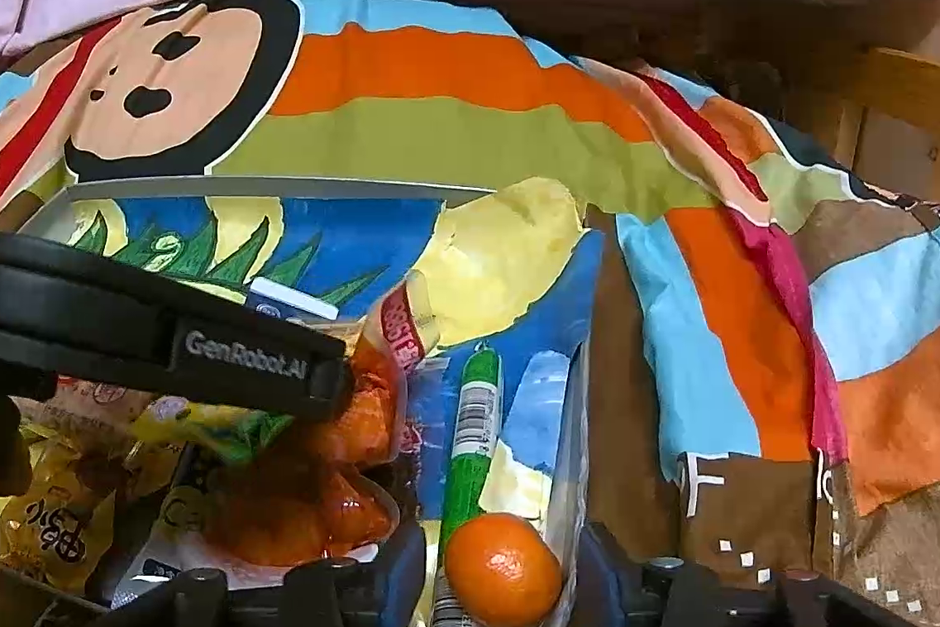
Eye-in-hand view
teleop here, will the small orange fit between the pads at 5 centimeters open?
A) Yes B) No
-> A
